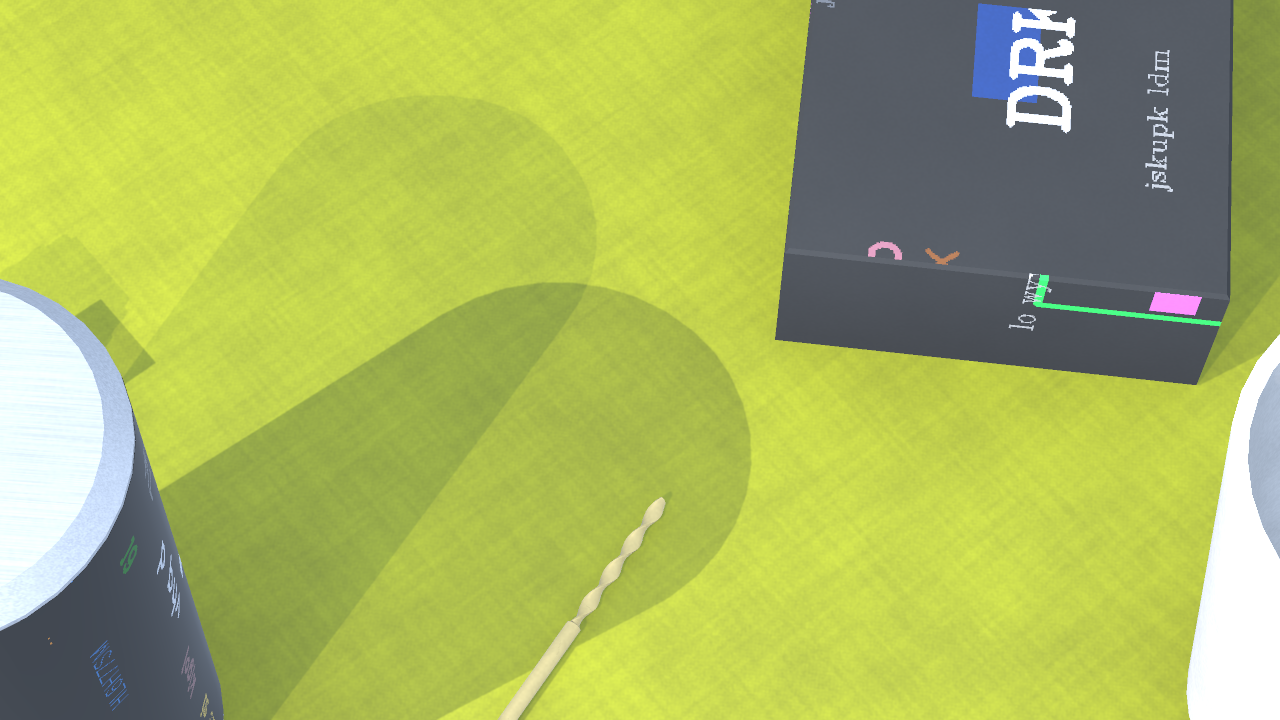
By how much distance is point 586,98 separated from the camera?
1.949ft

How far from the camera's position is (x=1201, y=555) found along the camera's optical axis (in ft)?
1.776

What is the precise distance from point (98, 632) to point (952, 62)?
0.224m

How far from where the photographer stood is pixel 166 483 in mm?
546

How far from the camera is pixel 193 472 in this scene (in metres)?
0.548

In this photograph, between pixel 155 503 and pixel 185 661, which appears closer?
pixel 155 503

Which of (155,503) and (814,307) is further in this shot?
(814,307)

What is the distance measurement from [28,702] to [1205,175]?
25.7 centimetres

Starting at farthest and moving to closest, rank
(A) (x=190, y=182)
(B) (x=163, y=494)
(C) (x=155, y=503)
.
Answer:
(A) (x=190, y=182) → (B) (x=163, y=494) → (C) (x=155, y=503)

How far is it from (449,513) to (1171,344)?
15.0 centimetres

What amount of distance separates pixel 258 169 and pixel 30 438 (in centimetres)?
17.9

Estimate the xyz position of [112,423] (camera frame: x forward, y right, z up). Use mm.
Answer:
(416, -81, -10)

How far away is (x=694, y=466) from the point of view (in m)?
0.550

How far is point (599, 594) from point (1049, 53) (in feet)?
0.477

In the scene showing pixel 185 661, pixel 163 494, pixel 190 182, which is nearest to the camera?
pixel 185 661

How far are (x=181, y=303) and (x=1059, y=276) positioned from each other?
182 mm

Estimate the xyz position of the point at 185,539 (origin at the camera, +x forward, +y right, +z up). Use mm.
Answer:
(540, -91, -36)

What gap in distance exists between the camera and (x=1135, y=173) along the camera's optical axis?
1.781 feet

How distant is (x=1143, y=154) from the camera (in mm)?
545

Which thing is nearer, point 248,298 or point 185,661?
point 185,661

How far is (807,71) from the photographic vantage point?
0.554 meters

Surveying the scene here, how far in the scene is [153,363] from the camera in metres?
0.560

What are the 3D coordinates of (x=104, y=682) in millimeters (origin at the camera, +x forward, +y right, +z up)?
(439, -87, -52)
